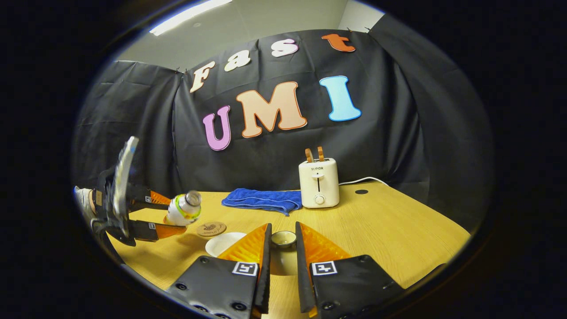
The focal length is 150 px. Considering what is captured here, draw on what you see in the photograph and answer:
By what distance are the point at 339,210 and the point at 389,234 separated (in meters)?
0.195

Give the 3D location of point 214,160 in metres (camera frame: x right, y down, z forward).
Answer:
(-0.483, -0.024, 0.894)

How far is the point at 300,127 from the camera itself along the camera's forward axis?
0.729m

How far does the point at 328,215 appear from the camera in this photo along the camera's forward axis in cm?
36.9

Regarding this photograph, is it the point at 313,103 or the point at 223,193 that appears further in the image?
the point at 223,193

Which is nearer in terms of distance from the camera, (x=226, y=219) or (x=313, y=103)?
(x=226, y=219)

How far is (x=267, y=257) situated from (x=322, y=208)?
15.00 inches

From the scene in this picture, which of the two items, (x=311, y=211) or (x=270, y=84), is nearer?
(x=311, y=211)

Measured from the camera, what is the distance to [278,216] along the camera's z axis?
41.1 cm

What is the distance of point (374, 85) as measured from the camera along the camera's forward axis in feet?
1.715

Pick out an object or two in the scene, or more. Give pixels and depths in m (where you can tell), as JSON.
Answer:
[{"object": "teacup lid", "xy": [283, 239], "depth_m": 0.121}, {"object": "table", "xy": [399, 230]}]

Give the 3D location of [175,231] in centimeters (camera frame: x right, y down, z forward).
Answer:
(-21.9, 15.6, 18.7)

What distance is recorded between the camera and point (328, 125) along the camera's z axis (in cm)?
68.6

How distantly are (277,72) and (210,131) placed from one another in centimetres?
65.4

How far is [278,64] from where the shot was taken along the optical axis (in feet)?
2.451

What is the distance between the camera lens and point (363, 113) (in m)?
0.589

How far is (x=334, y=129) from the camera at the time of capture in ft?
2.218

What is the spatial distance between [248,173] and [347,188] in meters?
0.563
